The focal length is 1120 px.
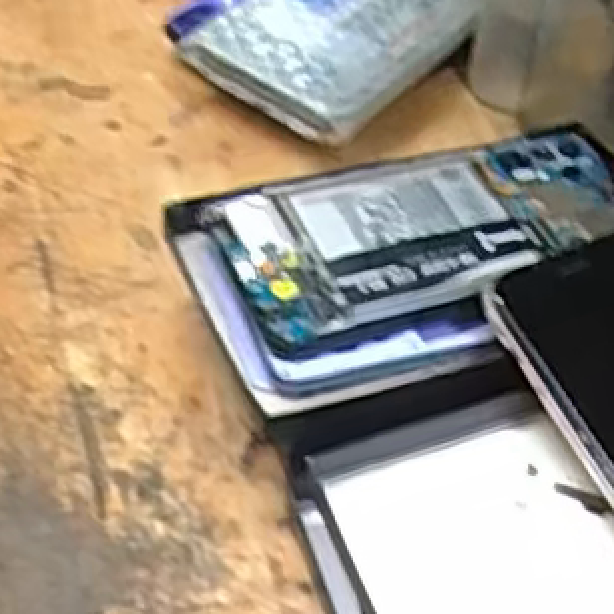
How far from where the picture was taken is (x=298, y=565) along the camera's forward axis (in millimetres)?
350

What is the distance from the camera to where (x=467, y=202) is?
0.395 meters

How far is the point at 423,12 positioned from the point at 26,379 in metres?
0.227

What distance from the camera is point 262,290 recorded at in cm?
36.2

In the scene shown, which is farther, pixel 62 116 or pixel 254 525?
pixel 62 116

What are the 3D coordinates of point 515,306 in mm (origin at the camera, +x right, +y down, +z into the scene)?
(66, 0, 352)

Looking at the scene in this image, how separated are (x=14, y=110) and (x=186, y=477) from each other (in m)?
0.193

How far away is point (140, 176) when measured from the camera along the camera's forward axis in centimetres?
46.4

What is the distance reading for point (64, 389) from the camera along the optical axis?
0.390m

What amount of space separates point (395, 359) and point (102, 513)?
106mm

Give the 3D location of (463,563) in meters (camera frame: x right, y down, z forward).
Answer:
(0.048, 0.079, 0.338)

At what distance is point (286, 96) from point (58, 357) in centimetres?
13.6

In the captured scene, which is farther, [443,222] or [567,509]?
[443,222]

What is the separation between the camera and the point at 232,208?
0.389 metres

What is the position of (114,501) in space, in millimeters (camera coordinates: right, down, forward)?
(-62, 63, 362)

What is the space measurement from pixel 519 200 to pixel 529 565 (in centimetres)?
13.4

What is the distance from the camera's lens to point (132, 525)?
357 mm

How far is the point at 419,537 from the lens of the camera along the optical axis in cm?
34.0

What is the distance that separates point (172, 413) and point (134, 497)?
0.035 m

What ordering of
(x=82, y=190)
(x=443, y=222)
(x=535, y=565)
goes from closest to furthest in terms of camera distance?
1. (x=535, y=565)
2. (x=443, y=222)
3. (x=82, y=190)

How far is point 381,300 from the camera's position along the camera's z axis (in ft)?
1.178

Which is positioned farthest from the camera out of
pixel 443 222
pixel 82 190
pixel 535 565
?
pixel 82 190

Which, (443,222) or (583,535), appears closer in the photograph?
(583,535)
